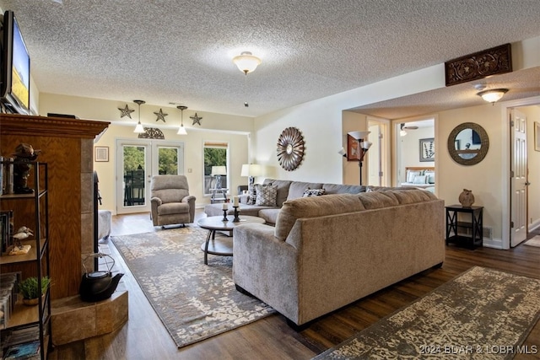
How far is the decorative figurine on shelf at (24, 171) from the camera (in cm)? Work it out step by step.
Edges: (28, 144), (19, 193)
True span ≈ 28.8 cm
Span in pixels = sqrt((28 - 19)^2 + (193 - 144)^2) = 50 px
Focal length ≈ 280 px
Distance = focal length * true span / span in pixels = 280 * 28.8 / 50 = 161.3 cm
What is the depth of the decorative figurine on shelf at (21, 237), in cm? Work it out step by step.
Edges: (25, 226), (18, 254)
True span ≈ 16.3 cm
Span in pixels = sqrt((25 - 18)^2 + (254 - 226)^2) = 29 px
Distance = focal length * true span / span in pixels = 280 * 16.3 / 29 = 157.4 cm
